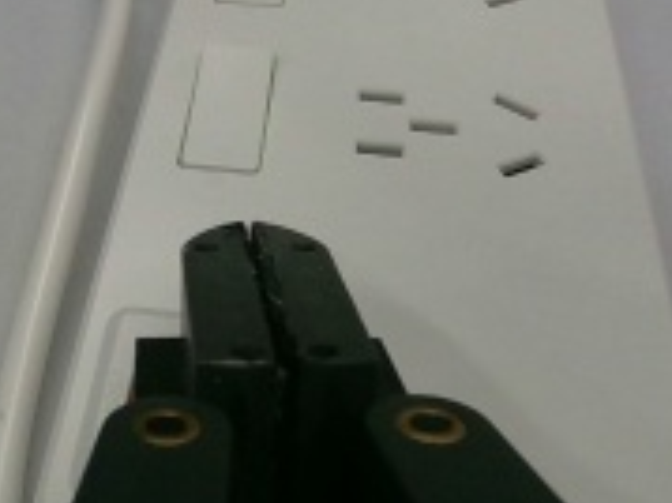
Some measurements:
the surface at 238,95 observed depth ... 5.7 in
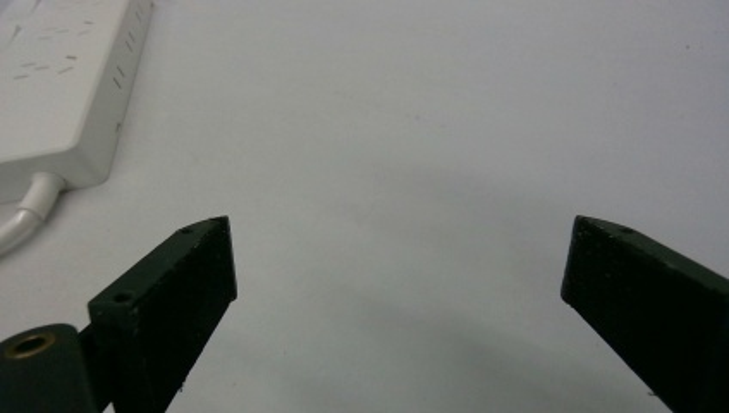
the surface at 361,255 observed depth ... 5.9 in
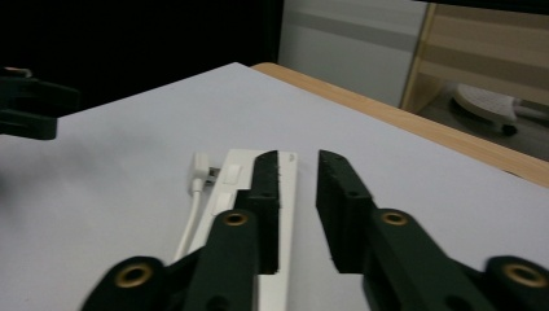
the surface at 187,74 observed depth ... 49.7 in
